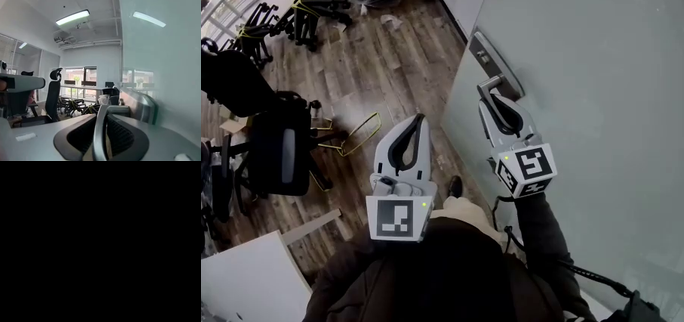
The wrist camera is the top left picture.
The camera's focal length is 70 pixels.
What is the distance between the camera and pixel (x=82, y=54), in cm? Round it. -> 384 centimeters
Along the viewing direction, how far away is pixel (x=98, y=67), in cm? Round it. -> 358 centimeters
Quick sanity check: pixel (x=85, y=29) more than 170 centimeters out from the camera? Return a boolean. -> true
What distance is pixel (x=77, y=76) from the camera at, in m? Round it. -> 4.07 meters
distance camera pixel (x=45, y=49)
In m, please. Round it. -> 2.89 meters
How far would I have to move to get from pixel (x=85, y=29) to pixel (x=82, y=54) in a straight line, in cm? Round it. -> 136 centimeters
